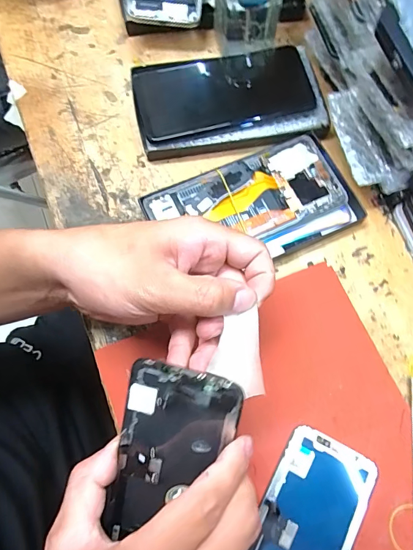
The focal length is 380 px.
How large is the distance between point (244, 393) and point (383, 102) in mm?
223

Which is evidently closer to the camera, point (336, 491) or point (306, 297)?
point (336, 491)

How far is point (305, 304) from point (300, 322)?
0.016 metres

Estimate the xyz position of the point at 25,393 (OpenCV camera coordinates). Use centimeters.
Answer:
(-20.1, 13.4, 43.7)

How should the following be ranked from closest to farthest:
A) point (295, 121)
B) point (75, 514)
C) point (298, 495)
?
point (75, 514) < point (298, 495) < point (295, 121)

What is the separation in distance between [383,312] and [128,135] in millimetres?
281

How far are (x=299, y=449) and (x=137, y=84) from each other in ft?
1.144

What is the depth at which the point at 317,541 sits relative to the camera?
241 mm

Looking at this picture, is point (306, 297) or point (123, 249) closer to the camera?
point (123, 249)

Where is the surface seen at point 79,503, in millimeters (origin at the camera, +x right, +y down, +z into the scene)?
(-70, 128, 211)

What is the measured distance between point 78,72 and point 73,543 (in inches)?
15.60

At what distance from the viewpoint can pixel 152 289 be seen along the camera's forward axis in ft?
0.703

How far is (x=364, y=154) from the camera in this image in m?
0.318

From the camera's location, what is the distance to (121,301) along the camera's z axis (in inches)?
8.54

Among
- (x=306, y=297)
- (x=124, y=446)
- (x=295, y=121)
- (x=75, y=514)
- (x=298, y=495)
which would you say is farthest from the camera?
(x=295, y=121)

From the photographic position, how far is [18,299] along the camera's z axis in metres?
0.263

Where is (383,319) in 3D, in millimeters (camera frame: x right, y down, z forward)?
(148, 38, 304)

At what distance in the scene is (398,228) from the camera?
335mm

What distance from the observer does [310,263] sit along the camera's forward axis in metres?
0.322

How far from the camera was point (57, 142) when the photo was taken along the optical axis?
370 mm

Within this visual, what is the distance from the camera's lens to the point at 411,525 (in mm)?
243

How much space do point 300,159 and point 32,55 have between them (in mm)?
283

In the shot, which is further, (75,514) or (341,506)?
(341,506)
